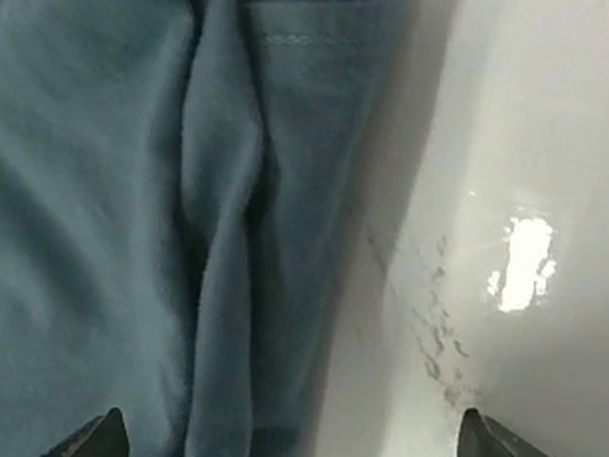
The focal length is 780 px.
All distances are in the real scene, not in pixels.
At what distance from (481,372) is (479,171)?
38 mm

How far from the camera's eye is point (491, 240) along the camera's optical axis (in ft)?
0.477

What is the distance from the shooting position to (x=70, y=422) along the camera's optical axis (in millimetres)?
183

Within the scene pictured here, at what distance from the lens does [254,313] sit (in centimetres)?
15.4

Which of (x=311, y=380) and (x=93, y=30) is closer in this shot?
(x=93, y=30)

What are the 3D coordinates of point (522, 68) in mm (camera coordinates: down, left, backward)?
(-28, -38, -140)

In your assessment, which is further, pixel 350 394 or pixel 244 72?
pixel 350 394

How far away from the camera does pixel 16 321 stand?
0.186 meters

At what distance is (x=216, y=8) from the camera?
0.138 metres

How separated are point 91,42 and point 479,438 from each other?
0.099 meters

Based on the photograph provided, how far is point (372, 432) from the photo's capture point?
165 millimetres

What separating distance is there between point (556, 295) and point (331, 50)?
0.193 feet

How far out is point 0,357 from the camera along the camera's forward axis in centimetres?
19.0

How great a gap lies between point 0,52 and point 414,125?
0.081 metres

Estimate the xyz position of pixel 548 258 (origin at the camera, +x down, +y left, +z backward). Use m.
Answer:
(0.005, -0.043, -0.138)

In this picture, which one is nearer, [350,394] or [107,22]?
[107,22]

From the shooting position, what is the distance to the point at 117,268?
0.165 metres

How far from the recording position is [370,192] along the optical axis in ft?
0.530

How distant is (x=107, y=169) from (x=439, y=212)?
0.067 metres

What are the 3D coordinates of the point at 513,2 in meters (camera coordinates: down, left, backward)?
(-0.039, -0.036, -0.141)

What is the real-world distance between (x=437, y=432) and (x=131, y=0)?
3.92 inches
